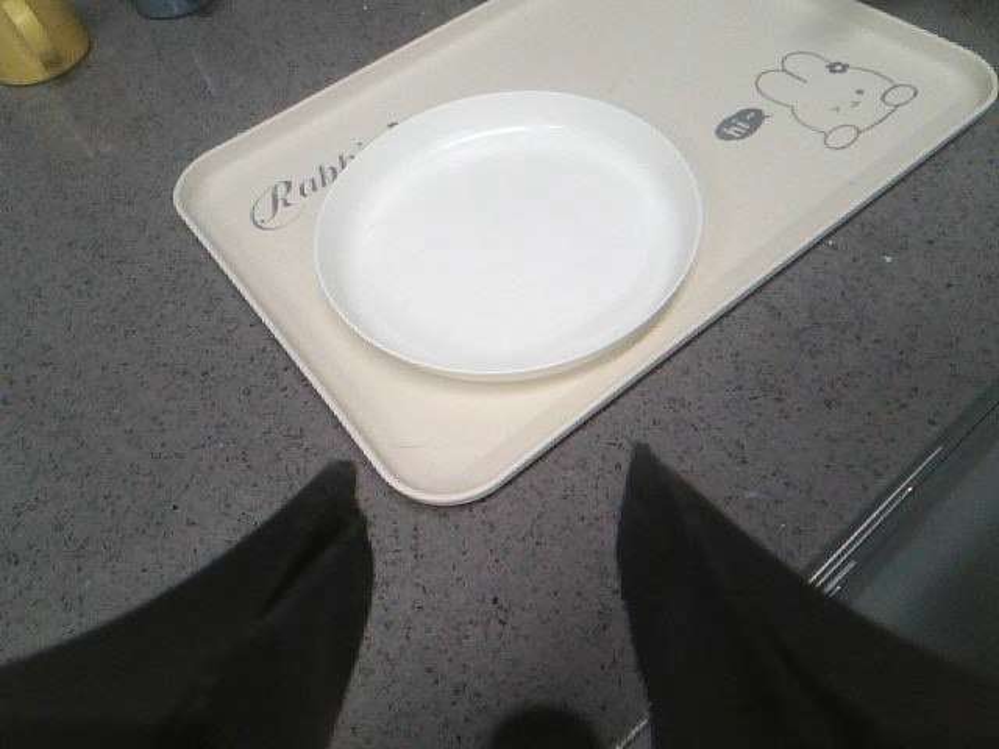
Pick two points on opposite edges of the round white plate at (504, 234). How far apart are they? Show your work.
Physical span: about 18.0 cm
Opposite edges: (317, 235), (698, 235)
Span in pixels = 698 - 317 = 381 px
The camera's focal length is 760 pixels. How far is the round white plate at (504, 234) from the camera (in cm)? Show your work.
Depth = focal length * physical span / span in pixels = 760 * 18.0 / 381 = 35.9 cm
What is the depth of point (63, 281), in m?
0.40
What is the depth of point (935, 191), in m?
0.36
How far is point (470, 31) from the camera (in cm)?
48.4
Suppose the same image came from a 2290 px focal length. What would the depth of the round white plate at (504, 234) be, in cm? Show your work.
Depth = focal length * physical span / span in pixels = 2290 * 18.0 / 381 = 108.2 cm
